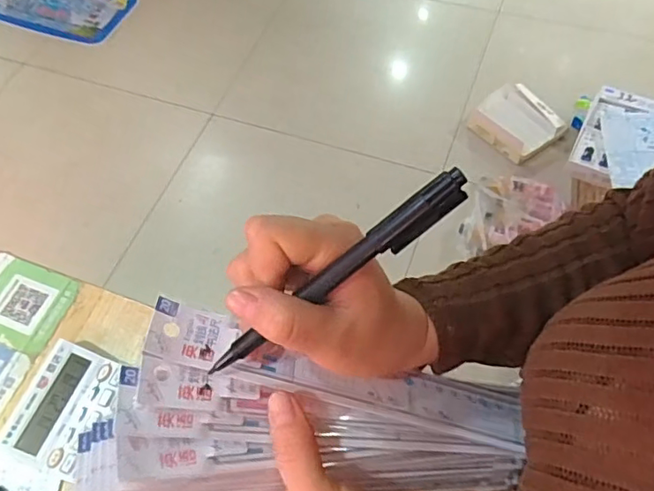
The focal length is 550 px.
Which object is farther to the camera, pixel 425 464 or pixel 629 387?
pixel 425 464

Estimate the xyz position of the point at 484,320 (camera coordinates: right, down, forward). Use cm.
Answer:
(8.4, 4.0, 29.6)

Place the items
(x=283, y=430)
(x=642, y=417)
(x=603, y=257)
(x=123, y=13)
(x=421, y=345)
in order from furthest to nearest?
(x=123, y=13) → (x=603, y=257) → (x=421, y=345) → (x=283, y=430) → (x=642, y=417)

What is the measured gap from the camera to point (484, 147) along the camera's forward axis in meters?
1.734

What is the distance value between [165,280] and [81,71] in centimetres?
94.2

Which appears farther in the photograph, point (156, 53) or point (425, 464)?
point (156, 53)

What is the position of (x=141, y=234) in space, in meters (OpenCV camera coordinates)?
(-0.578, -0.034, 1.715)

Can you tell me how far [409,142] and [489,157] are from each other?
0.818 ft

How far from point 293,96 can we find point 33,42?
1.043 metres

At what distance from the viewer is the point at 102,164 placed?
6.096 feet

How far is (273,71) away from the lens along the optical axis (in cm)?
207.3

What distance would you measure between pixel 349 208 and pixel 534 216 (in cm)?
53.1

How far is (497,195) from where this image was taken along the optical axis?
1.545 m

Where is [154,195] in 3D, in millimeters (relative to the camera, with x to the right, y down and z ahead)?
(-555, -160, 1765)

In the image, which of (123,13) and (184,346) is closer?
(184,346)

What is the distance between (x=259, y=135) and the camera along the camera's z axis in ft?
6.022

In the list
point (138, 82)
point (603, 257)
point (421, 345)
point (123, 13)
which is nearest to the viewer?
point (421, 345)

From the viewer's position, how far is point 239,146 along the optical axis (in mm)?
1831

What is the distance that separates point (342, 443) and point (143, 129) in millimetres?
1784

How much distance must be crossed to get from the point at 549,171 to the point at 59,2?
203.3 cm

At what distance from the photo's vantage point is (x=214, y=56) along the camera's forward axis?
2.058m

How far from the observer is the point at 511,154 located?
171.3cm

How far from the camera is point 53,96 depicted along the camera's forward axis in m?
1.982
